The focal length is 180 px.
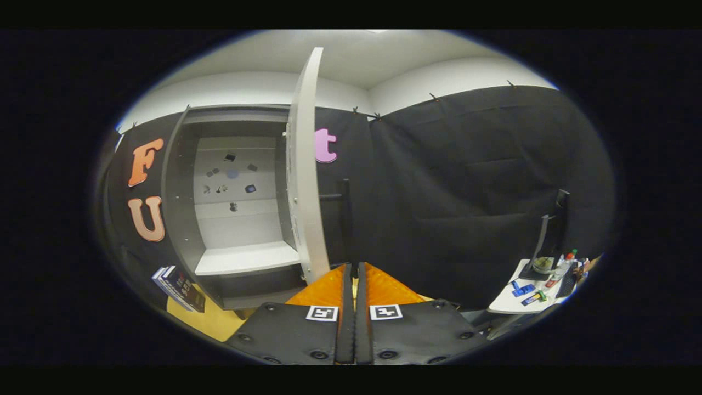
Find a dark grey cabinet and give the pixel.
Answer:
(178, 219)

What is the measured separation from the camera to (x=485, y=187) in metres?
0.783

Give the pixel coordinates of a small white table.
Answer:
(507, 300)

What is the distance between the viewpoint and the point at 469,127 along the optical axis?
2.593ft

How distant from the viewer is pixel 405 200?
1.146 metres

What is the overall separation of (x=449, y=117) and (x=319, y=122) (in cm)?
84.1

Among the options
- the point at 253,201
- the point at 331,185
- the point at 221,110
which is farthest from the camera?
the point at 331,185

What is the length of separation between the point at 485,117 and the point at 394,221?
0.996 m

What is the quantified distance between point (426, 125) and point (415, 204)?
60.3 cm

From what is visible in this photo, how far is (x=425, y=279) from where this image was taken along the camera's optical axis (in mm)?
1049

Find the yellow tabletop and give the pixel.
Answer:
(211, 321)

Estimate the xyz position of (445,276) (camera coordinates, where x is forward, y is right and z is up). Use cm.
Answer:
(95.5, 57.5, -52.6)

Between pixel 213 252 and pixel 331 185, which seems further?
pixel 331 185

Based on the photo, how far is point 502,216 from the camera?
28.31 inches

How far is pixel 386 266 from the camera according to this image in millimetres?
1271

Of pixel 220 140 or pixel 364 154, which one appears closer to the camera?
pixel 220 140

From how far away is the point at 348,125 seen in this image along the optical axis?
1182mm

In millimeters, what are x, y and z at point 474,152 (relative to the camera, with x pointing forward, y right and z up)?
(800, 667, 331)

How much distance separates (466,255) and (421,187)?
553 millimetres

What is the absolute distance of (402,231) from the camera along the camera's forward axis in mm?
1171

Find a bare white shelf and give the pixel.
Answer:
[247,257]
